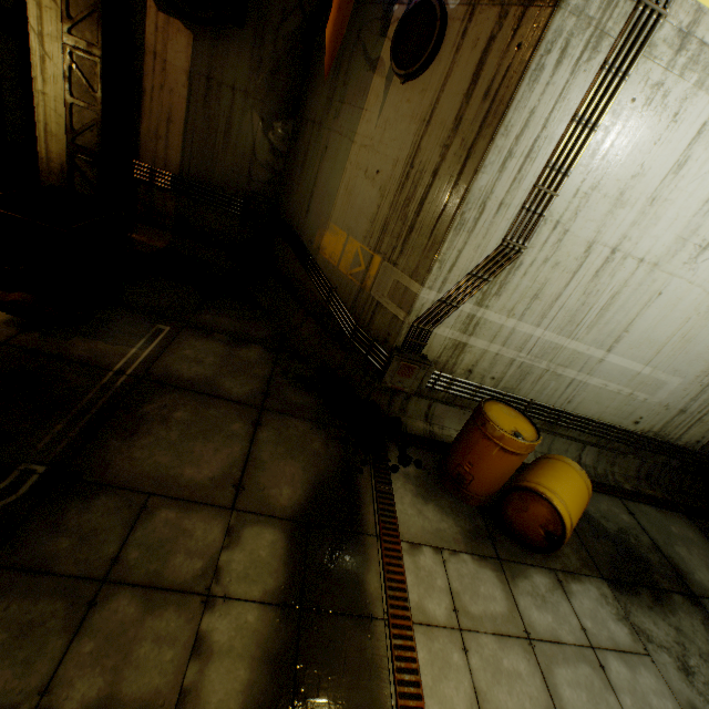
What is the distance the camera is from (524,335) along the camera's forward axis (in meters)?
5.00

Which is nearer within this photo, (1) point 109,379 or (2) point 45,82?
(1) point 109,379

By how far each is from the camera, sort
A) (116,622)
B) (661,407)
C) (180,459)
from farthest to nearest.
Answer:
1. (661,407)
2. (180,459)
3. (116,622)

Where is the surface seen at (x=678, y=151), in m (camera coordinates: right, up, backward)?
(3.53, 2.22, -3.87)

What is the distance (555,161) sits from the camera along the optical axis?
12.7ft

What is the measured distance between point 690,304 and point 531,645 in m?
4.74

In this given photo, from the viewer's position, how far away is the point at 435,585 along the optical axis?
3502 millimetres

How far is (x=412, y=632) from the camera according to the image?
10.0 ft

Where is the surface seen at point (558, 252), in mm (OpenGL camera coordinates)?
(2536, 1271, -4398)

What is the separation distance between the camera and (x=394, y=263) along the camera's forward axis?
16.1 ft

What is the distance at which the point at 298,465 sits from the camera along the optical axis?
4.12 m

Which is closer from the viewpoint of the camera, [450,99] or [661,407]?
[450,99]

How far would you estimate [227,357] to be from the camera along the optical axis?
17.5 feet

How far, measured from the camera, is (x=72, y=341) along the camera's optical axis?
448 centimetres

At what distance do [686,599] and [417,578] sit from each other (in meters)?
3.88

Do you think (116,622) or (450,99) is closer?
(116,622)

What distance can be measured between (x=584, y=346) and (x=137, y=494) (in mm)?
5795

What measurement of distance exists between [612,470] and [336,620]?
5860 mm

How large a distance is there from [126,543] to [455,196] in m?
4.70

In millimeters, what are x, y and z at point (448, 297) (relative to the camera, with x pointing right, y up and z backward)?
(1232, 751, -4664)

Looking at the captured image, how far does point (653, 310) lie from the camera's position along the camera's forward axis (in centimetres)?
487

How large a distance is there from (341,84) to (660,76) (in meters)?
4.03

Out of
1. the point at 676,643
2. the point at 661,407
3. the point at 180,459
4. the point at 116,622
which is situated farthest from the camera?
the point at 661,407
